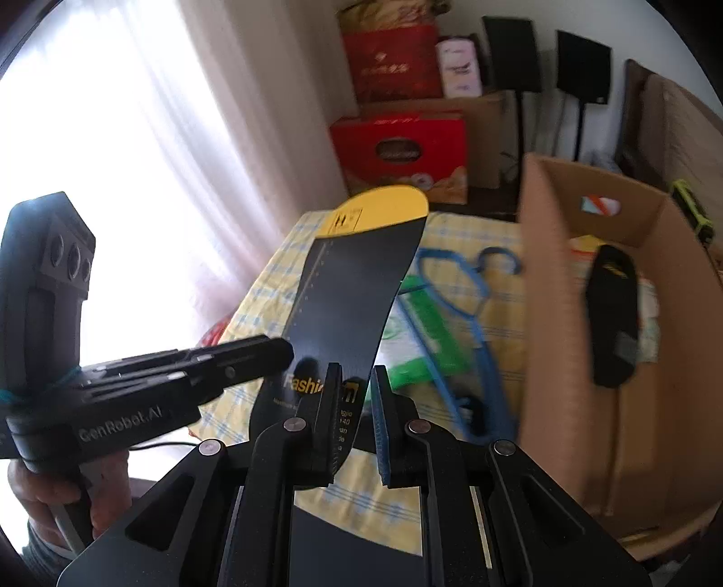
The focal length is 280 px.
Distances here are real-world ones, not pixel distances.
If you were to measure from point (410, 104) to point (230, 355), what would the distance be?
0.69m

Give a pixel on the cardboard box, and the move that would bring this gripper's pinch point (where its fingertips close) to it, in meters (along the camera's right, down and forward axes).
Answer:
[564,361], offset (0.123, -0.001, -0.002)

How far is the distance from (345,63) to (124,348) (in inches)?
32.06

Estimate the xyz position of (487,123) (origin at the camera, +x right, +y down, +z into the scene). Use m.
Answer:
(0.324, -0.431, 0.521)

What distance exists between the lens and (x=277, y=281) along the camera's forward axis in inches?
15.27

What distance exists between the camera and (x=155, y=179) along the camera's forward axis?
0.34m

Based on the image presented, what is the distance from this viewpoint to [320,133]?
499 mm

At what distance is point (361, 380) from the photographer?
12.6 cm

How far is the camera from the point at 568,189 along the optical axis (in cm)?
25.7

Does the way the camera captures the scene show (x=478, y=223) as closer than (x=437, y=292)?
No

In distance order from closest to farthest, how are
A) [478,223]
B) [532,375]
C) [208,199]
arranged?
[532,375] < [478,223] < [208,199]

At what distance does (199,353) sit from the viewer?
0.13 metres

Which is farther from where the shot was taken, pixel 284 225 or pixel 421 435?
pixel 284 225

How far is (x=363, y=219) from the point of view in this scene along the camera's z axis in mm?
181

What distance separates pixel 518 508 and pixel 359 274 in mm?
133

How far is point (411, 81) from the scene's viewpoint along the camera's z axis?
0.51 m

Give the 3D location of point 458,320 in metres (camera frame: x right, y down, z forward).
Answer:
(0.110, 0.021, 0.279)

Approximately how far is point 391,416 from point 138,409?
8.0cm
